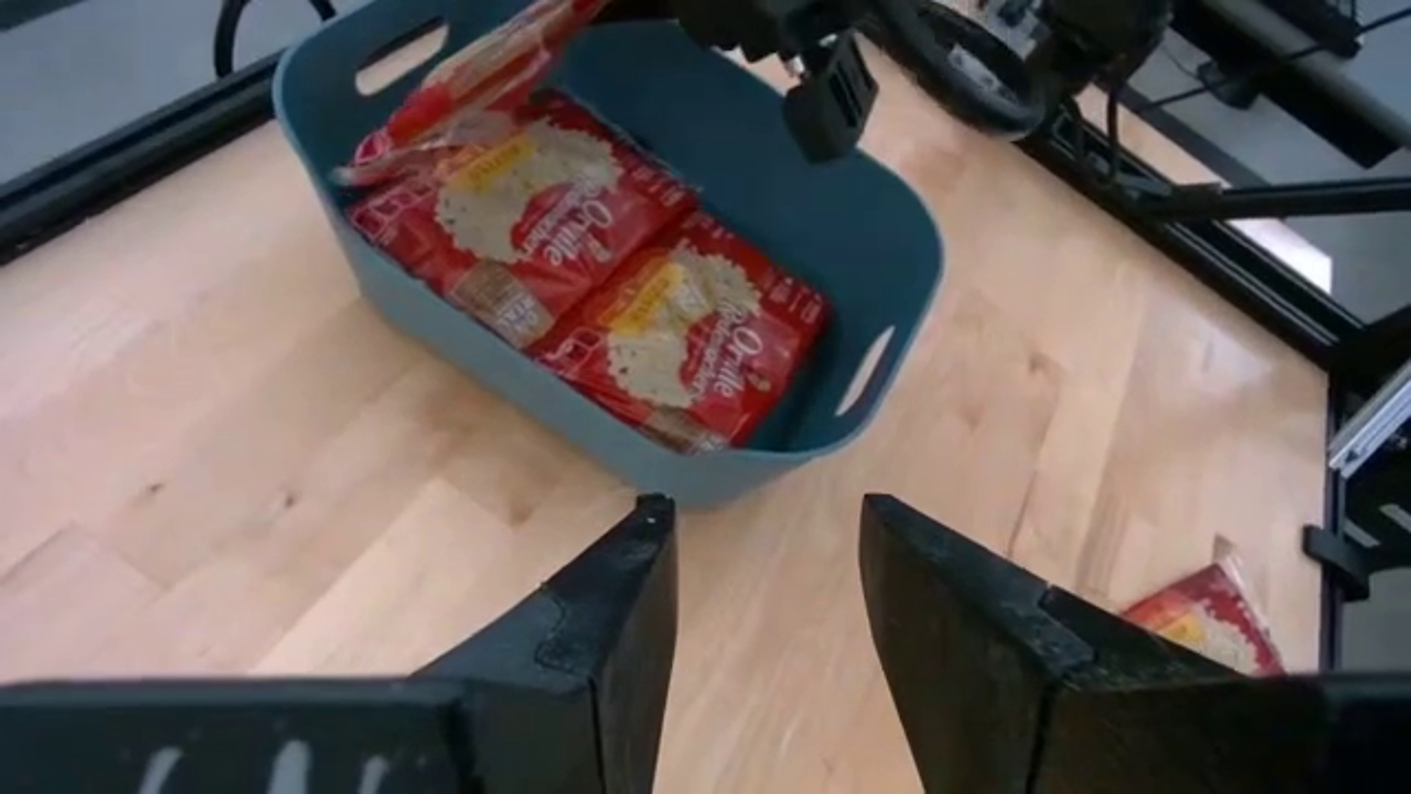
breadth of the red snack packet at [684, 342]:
10.2 centimeters
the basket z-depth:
37.9 centimeters
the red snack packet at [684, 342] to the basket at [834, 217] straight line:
10.8 centimeters
